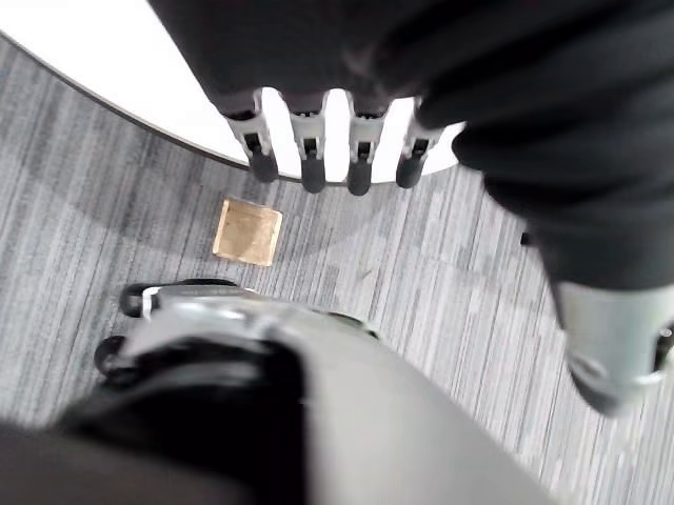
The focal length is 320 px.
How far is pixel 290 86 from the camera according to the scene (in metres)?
0.069

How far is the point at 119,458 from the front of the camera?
0.279 ft

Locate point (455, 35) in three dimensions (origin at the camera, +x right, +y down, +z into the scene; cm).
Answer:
(1.5, -3.1, 4.4)

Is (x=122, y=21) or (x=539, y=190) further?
(x=122, y=21)

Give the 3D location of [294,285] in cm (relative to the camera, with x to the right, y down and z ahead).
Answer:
(-10.2, 4.7, 63.0)

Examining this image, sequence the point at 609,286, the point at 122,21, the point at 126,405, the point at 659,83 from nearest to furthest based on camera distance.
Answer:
the point at 659,83, the point at 609,286, the point at 126,405, the point at 122,21

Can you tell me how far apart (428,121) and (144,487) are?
10.8cm

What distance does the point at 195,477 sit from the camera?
0.134m

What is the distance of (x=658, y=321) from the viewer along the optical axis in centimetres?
6.6

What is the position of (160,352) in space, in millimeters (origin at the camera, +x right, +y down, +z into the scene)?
(-155, 77, 268)

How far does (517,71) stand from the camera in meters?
0.044

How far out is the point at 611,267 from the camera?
0.063 m

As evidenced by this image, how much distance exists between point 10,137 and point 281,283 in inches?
19.31

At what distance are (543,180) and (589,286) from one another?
0.028 meters

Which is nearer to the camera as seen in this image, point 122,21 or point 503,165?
point 503,165

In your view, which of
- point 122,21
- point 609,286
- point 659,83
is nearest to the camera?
point 659,83

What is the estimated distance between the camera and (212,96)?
7.9 centimetres

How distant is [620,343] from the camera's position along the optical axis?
74 mm

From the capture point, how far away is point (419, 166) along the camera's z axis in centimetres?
15.6

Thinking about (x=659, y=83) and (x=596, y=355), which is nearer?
(x=659, y=83)

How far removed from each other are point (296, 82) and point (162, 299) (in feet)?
1.620

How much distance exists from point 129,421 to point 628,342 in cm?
15.0
